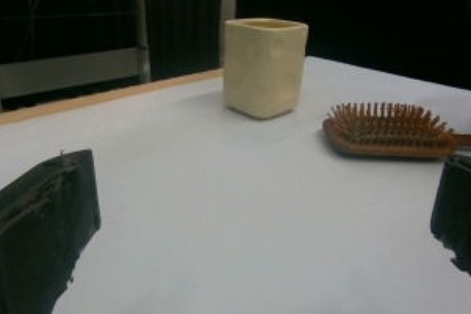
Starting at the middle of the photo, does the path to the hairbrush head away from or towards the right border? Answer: towards
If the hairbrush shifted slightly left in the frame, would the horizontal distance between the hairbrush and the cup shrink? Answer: yes
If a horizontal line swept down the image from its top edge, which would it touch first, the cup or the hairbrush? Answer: the cup
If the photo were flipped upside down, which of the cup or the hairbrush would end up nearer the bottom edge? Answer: the cup
